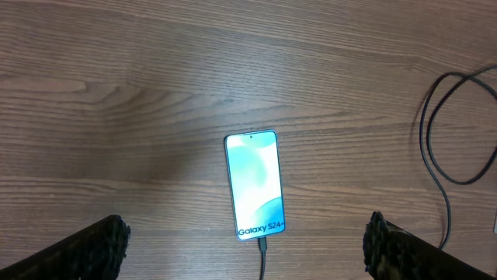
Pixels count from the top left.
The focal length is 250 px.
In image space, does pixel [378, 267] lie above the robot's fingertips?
no

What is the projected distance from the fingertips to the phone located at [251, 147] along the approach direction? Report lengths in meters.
0.249

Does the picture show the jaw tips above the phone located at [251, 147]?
no

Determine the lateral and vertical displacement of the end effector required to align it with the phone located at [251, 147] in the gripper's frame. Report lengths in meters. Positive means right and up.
(0.004, -0.095)

